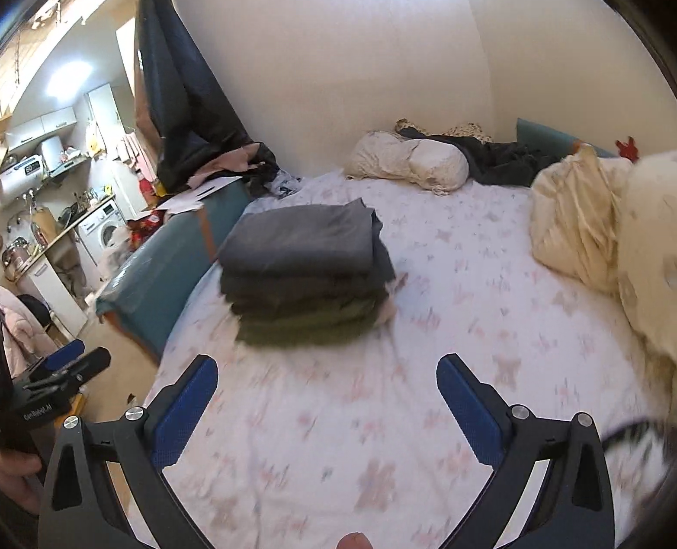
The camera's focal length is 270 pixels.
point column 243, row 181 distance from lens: 115.2cm.
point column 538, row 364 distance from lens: 33.2cm.
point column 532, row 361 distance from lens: 34.1cm.
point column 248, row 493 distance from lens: 27.7cm.
